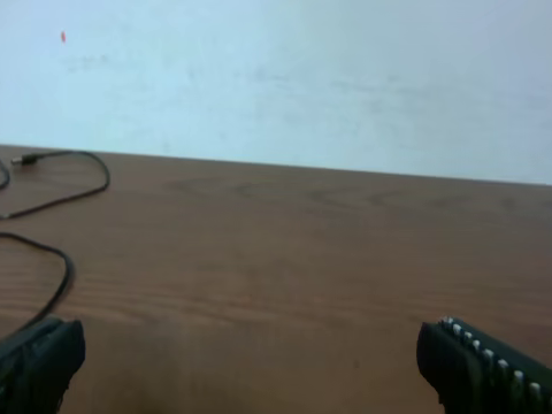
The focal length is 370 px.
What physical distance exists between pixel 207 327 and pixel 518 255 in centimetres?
41.1

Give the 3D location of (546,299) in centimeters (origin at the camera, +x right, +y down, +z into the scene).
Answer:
(29.5, 10.1, 42.1)

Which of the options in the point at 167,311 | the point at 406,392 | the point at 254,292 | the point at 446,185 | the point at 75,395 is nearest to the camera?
the point at 75,395

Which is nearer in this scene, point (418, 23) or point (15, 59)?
point (15, 59)

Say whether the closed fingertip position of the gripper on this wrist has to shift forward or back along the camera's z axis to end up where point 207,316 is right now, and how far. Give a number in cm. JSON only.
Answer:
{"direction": "forward", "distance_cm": 22.8}

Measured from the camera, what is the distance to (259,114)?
58.8 cm

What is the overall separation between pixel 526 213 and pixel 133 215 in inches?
23.25

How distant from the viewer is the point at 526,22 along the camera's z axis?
0.583 m

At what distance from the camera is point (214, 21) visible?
517 mm

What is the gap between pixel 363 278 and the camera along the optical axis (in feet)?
1.322

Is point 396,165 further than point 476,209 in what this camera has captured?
Yes

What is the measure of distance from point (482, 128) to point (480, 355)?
2.228ft

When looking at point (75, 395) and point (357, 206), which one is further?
point (357, 206)

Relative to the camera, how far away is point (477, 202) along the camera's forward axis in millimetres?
618

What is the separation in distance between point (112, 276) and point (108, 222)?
0.312 feet

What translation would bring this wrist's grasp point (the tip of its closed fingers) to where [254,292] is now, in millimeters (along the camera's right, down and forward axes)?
(-14, 48, 264)

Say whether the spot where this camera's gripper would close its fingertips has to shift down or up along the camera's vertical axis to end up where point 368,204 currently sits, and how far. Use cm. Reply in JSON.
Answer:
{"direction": "up", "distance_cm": 3.8}

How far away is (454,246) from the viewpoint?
0.489 metres

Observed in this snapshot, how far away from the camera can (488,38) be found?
0.585 m

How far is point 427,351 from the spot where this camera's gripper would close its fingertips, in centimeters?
4.4

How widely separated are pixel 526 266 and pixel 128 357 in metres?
0.465

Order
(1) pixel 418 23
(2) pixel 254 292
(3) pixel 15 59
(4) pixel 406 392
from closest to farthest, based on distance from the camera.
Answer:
(4) pixel 406 392
(2) pixel 254 292
(3) pixel 15 59
(1) pixel 418 23

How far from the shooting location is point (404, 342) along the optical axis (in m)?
0.334

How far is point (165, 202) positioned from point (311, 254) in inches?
7.81

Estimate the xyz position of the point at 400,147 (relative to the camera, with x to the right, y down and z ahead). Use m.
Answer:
(0.212, -0.101, 0.652)

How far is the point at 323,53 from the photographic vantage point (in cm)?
56.0

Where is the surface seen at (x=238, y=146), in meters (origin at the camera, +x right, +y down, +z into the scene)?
(-0.062, -0.098, 0.608)
